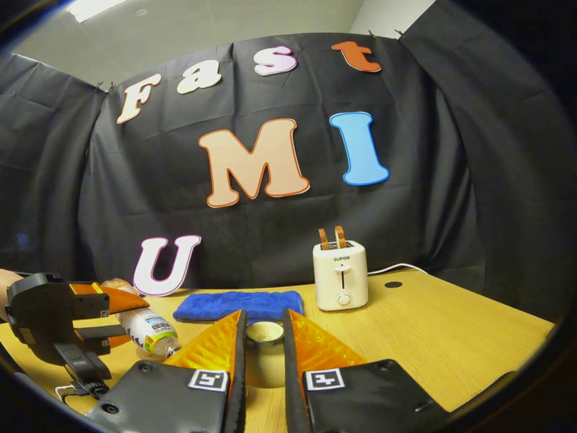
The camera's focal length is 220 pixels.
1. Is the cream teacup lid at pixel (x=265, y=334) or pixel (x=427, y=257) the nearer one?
The cream teacup lid at pixel (x=265, y=334) is closer.
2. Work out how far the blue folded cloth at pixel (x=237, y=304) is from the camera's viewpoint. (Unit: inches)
I'd estimate 20.2 in.
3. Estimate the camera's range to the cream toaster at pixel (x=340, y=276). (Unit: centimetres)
Around 47.7 cm.
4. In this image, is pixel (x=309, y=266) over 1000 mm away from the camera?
no
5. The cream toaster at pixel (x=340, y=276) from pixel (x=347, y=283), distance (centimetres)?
Looks like 2.7 cm.
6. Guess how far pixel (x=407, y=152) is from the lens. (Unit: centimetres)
Around 71.5 cm.
